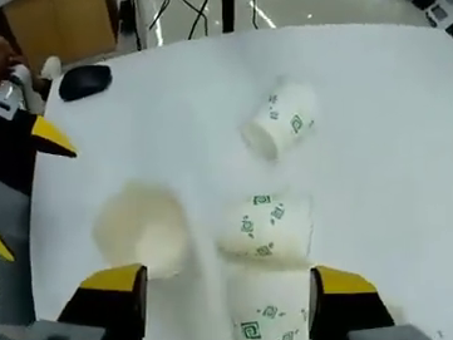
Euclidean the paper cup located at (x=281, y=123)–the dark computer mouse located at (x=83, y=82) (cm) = 32.4
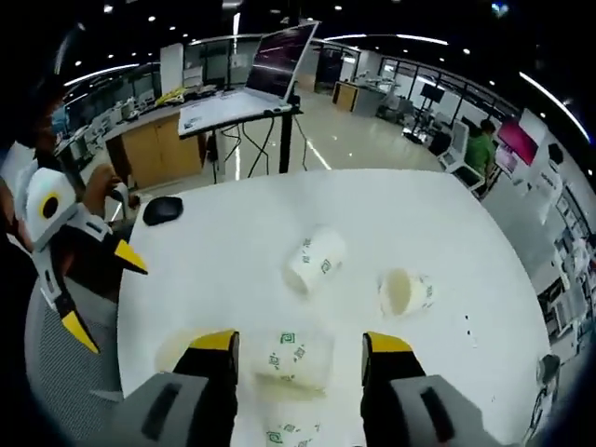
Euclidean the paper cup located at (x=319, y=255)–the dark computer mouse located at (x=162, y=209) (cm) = 32.7
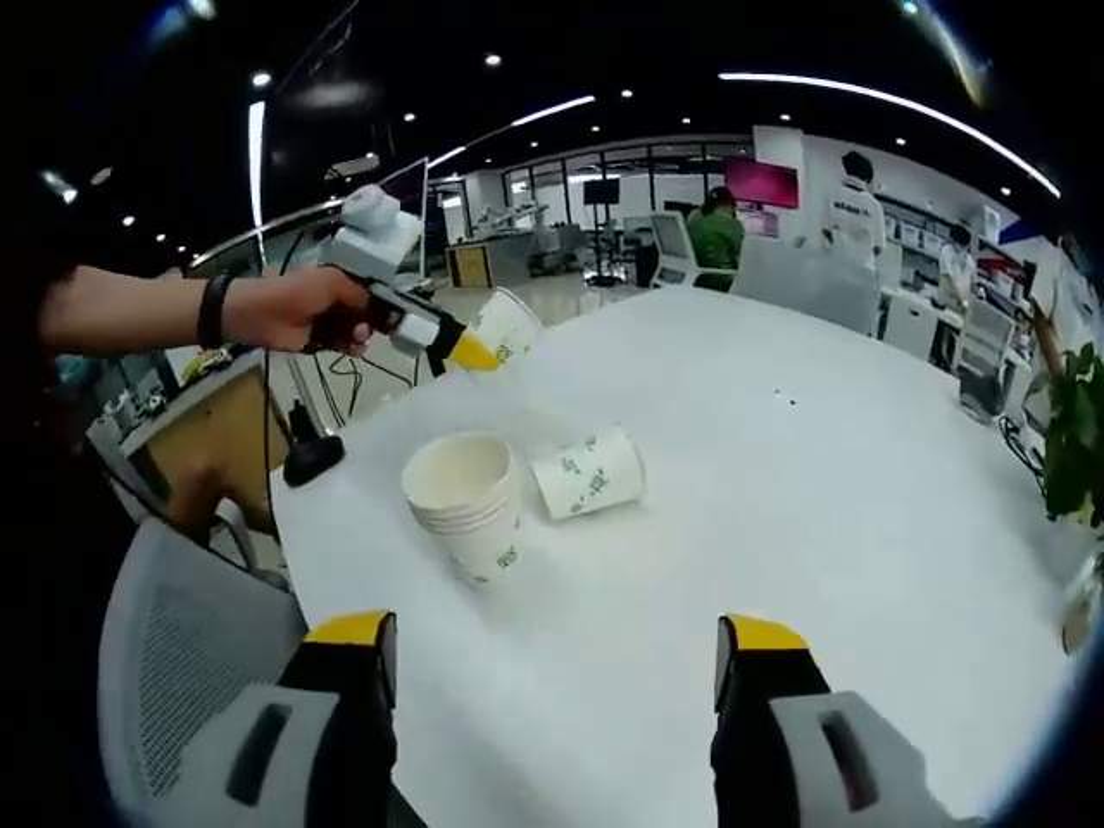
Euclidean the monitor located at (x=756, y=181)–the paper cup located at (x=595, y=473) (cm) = 286.0
